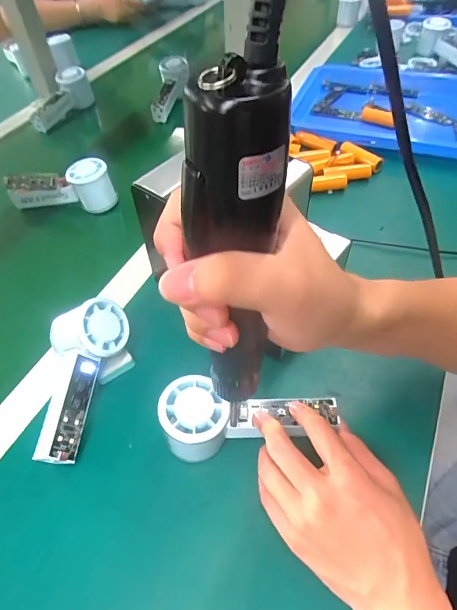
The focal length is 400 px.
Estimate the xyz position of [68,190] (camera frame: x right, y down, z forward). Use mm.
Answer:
(-232, -165, 573)

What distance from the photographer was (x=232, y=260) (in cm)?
15.6

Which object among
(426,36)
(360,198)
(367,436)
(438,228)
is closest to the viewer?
(367,436)

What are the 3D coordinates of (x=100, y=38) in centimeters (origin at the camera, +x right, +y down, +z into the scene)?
(-37.8, -78.9, 117.1)

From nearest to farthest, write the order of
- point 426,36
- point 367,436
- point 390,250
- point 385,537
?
point 385,537 → point 367,436 → point 390,250 → point 426,36

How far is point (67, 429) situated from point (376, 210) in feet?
1.537

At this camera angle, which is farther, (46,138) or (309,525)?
(46,138)

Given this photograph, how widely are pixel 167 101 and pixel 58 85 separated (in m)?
0.226

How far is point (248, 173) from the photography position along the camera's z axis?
0.140 metres

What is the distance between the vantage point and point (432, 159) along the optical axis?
2.115 ft

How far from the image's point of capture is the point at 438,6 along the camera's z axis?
97.8 centimetres

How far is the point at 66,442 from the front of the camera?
0.342 meters

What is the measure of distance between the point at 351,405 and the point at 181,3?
128.4 cm

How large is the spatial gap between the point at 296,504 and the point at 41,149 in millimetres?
774

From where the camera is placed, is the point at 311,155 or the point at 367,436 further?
the point at 311,155

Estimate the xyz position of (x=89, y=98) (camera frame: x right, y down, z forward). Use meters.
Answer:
(-0.281, -0.416, 0.798)

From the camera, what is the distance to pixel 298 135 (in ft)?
2.118

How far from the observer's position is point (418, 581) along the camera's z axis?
0.251 metres

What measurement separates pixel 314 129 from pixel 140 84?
1.033 m

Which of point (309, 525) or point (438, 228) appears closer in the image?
point (309, 525)

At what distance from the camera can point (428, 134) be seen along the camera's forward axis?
0.702 m

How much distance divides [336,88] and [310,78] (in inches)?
2.61

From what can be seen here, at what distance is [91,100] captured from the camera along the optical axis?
80.5cm
